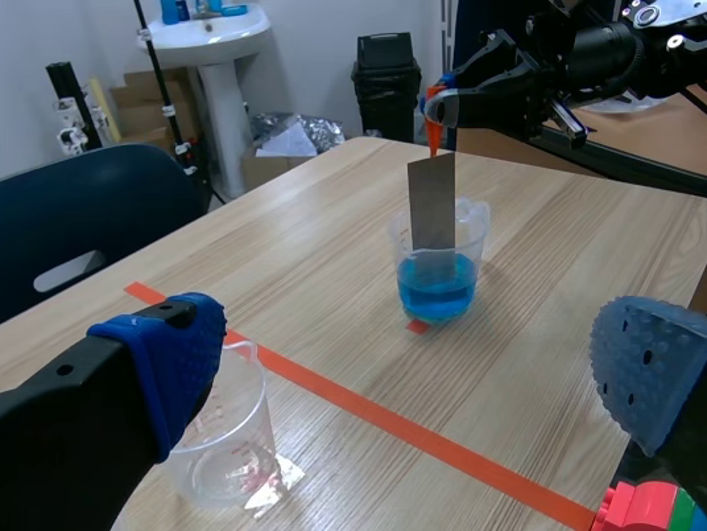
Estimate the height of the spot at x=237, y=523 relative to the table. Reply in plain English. It's 0 mm up.
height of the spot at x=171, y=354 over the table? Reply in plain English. Its height is 257 mm.
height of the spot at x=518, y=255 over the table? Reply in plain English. Its height is 0 mm.
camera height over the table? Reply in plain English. The camera is at 322 mm.
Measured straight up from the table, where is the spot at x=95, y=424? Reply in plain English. It's 261 mm up.
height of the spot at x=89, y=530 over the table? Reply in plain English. It's 249 mm up.
